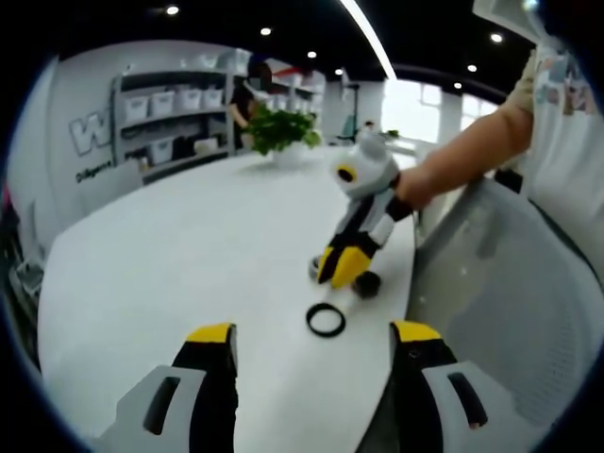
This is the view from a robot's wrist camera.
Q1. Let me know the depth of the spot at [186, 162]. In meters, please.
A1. 2.26 m

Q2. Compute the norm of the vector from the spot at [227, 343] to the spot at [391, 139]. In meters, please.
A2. 4.42 m

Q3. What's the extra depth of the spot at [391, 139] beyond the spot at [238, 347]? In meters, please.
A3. 3.43 m

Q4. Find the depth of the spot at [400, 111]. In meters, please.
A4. 3.87 m

